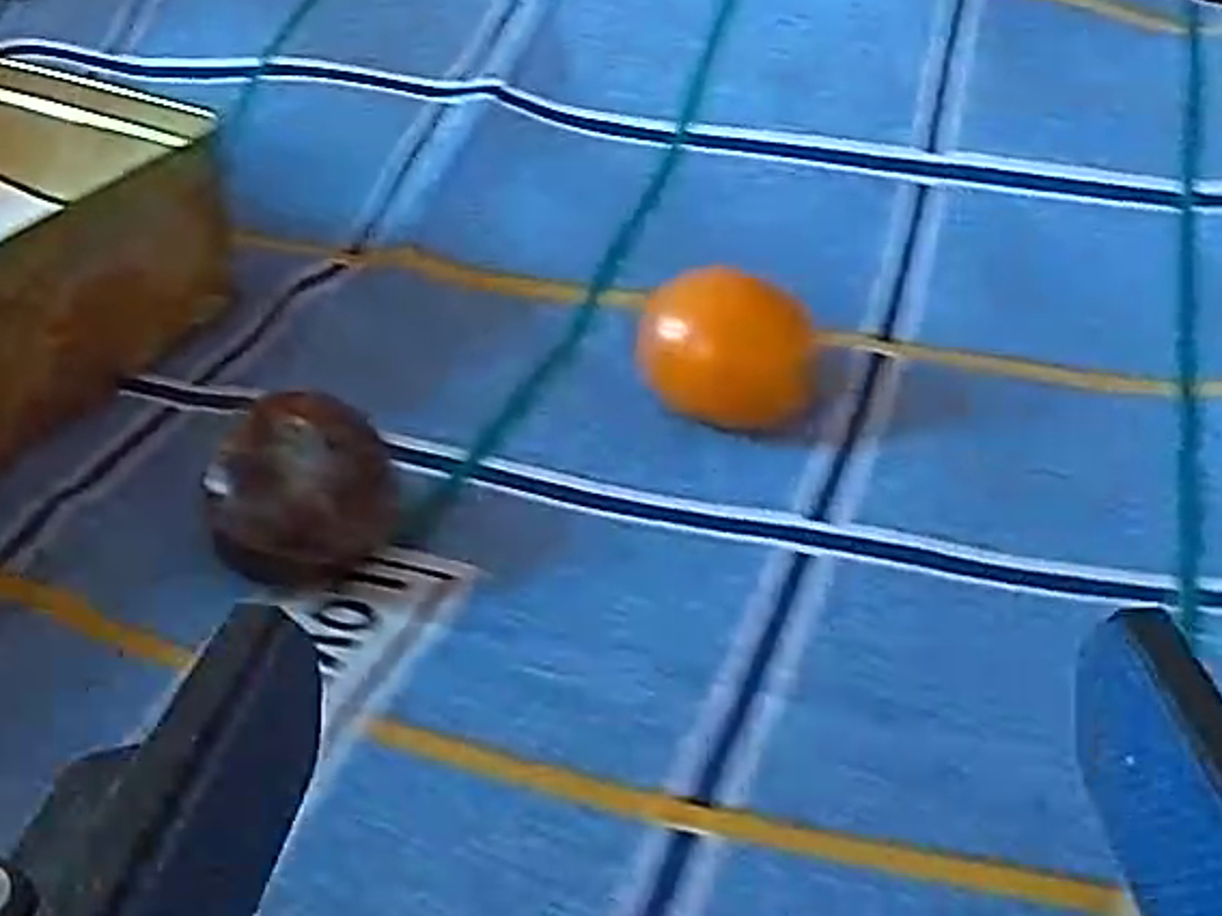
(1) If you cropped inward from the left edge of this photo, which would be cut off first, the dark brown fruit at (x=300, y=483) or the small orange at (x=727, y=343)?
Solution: The dark brown fruit.
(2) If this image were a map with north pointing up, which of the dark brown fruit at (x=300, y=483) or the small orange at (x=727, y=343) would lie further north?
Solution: The small orange.
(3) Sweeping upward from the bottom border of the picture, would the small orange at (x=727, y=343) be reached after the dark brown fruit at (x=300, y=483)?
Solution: Yes.
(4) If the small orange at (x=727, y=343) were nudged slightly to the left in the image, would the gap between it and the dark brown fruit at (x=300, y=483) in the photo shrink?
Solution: Yes.
